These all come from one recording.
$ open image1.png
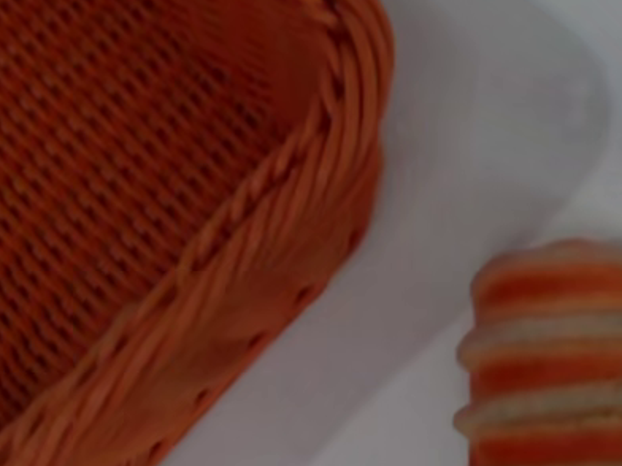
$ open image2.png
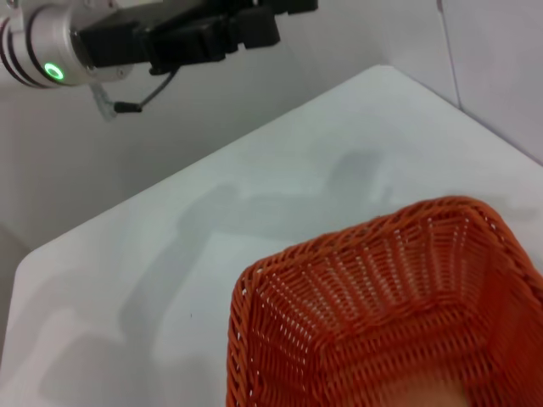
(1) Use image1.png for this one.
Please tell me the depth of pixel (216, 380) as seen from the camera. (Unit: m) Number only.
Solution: 0.266
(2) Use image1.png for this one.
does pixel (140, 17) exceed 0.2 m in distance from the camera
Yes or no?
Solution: yes
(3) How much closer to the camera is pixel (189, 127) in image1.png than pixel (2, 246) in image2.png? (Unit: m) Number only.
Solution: 0.717
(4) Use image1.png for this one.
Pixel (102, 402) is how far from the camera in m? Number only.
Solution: 0.188
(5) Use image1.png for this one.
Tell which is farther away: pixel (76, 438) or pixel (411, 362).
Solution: pixel (411, 362)
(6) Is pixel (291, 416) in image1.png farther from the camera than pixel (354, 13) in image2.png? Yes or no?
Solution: no
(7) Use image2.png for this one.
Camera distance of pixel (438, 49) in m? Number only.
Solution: 0.644
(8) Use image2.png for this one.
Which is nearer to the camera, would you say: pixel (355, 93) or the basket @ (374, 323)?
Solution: basket @ (374, 323)
